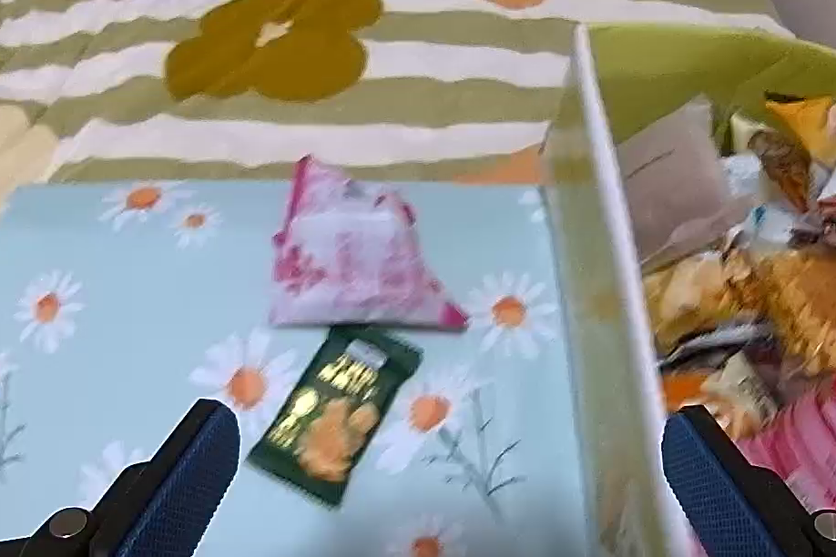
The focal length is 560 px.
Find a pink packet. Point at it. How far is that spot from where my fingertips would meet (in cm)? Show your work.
Where the fingertips would meet: at (454, 402), depth ≈ 13.1 cm
Pink packet: at (349, 254), depth ≈ 28.3 cm
Ahead = object depth - fingertip depth = 28.3 - 13.1 = 15.2 cm
Right of the fingertips ≈ -5.4 cm
Down from the fingertips ≈ -3.6 cm
Total distance = √(ahead² + right² + down²) = √(15.2² + (-5.4)² + (-3.6)²) = 16.5 cm
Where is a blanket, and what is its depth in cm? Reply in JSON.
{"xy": [379, 15], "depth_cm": 69.6}
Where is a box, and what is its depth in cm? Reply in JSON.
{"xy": [632, 77], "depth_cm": 28.7}
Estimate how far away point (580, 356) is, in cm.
28.8
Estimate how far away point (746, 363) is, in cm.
27.0
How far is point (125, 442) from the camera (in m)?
0.255
